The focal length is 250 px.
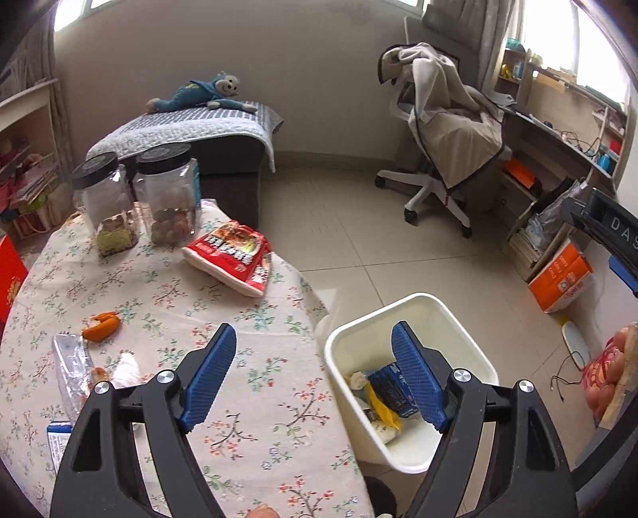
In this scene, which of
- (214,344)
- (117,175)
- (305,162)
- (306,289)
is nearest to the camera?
(214,344)

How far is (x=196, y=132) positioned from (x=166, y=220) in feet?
1.037

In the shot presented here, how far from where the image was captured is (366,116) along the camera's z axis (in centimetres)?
114.2

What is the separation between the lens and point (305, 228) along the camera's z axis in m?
0.889

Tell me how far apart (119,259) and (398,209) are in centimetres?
109.0

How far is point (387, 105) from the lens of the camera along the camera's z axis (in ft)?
3.632

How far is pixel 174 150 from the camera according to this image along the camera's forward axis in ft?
0.991

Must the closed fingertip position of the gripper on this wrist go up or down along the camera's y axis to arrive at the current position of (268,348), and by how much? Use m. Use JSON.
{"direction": "down", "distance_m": 0.066}

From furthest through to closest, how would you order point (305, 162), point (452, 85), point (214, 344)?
point (305, 162)
point (452, 85)
point (214, 344)

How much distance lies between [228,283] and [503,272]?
1.154m

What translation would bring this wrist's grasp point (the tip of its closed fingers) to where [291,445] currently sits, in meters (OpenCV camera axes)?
(-0.023, 0.151, 0.070)

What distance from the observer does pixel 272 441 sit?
202 millimetres

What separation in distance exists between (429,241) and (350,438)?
2.936 ft

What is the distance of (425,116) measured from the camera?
69.1 centimetres

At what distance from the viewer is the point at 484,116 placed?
0.726 meters

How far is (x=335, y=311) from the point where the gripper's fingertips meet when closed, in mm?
536

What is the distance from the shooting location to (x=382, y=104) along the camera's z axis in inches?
43.13

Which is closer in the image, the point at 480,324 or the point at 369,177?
the point at 480,324

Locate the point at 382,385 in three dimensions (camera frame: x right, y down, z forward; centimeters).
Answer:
(14.3, 25.3, 45.2)

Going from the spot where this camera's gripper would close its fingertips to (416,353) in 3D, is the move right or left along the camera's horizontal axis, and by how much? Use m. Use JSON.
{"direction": "right", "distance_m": 0.040}

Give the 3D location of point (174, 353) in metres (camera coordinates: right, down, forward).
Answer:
(-0.169, 0.109, 0.251)

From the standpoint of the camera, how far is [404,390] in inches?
16.53

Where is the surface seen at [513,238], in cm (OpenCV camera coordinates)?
(102.3, -12.9, 95.0)

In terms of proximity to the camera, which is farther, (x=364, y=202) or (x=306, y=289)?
(x=364, y=202)

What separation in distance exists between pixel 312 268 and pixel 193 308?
1.574ft

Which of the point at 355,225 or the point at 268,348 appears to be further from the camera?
the point at 355,225

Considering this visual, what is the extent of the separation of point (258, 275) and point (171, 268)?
145 millimetres
